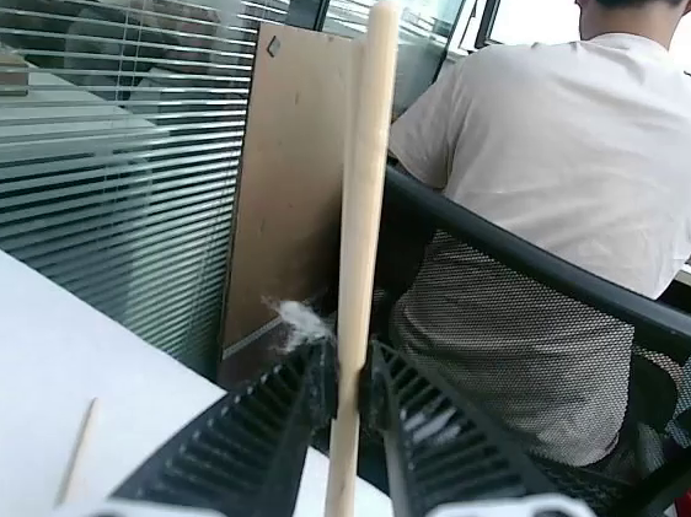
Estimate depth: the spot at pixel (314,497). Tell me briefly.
42.4 centimeters or so.
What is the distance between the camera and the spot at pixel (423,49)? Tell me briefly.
I'd estimate 178.4 centimeters.
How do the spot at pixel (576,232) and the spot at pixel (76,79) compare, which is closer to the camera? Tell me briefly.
The spot at pixel (576,232) is the nearer one.
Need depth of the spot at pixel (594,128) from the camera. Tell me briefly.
About 67.1 centimeters.
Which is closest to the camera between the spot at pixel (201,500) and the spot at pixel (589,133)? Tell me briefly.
The spot at pixel (201,500) is nearer the lens.
